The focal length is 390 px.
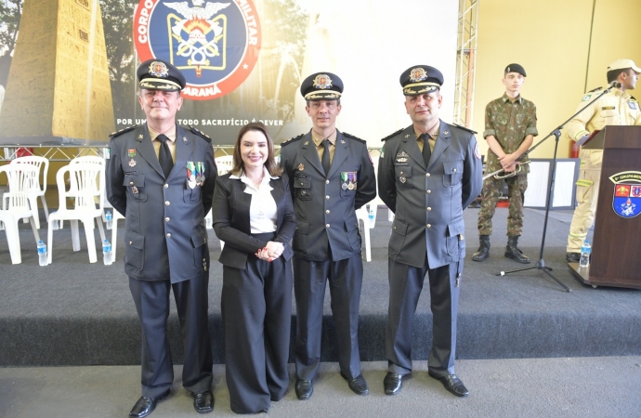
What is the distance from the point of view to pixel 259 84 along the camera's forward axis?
16.9 ft

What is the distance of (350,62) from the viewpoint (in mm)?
5145

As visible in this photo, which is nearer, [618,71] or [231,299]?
[231,299]

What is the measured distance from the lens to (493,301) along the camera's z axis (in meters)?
2.57

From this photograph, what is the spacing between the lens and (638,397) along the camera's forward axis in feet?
6.62

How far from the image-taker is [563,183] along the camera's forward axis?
6.64 m

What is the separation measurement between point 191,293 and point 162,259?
8.9 inches

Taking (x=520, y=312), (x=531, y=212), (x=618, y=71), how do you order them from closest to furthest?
(x=520, y=312) < (x=618, y=71) < (x=531, y=212)

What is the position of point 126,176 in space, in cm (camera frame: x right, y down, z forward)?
(-91, -15, 182)

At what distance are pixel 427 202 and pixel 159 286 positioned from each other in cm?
138

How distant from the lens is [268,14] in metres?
5.01

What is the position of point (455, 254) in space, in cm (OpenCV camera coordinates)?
(70, 23, 201)

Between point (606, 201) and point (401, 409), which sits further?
point (606, 201)

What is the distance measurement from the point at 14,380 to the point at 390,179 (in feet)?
7.93

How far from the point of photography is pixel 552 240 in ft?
14.0

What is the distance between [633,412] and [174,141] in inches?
102

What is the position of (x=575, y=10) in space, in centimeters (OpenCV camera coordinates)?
(485, -377, 738)

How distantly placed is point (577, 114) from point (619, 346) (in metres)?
1.73

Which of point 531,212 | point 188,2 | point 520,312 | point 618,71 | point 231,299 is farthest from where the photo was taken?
point 531,212

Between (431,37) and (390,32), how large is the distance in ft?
1.77

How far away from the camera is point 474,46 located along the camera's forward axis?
603 centimetres

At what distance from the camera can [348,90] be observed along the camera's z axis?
17.1 feet

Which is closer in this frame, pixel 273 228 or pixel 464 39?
pixel 273 228
